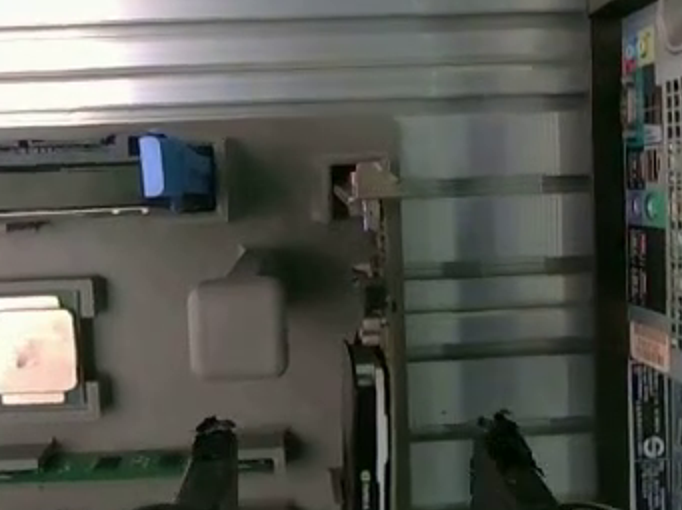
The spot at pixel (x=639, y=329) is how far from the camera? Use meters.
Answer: Close to 0.362 meters.
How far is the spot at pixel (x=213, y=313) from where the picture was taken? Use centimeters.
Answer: Looks like 23.4 centimeters.
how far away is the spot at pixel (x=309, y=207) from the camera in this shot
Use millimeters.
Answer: About 372 millimeters from the camera.
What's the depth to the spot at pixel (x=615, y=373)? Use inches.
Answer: The spot at pixel (x=615, y=373) sits about 14.8 inches away.
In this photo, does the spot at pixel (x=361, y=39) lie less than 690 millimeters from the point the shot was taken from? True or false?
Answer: True
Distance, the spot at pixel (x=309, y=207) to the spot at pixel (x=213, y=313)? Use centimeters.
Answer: About 14.6 centimeters.
